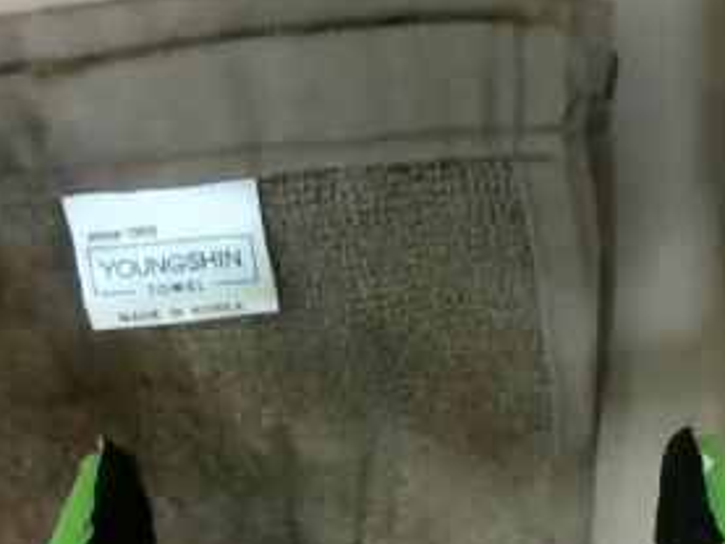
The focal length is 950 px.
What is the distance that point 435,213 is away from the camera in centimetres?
14.0

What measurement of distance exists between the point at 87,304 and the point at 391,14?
0.216ft

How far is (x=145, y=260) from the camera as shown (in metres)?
0.144

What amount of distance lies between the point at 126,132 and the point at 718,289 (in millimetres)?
102

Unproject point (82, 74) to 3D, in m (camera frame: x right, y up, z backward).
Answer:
(-0.041, 0.028, -0.132)

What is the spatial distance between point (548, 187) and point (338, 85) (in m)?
0.033

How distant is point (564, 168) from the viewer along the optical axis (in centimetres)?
13.5

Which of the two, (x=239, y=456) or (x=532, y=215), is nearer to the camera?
(x=532, y=215)

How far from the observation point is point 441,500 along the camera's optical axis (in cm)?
16.7

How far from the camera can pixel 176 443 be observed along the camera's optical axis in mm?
161

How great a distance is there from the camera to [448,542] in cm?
17.2

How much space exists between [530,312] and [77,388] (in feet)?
0.249

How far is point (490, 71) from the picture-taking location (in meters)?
0.129

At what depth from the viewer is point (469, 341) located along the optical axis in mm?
150

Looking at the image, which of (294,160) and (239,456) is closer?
(294,160)

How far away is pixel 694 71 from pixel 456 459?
0.249 feet

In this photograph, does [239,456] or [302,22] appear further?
[239,456]

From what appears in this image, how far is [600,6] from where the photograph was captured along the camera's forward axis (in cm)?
13.9

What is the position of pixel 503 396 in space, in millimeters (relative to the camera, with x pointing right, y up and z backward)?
(23, -21, -155)

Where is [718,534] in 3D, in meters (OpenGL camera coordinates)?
(0.043, -0.033, -0.109)

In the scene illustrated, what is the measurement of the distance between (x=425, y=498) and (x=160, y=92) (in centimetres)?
8.4
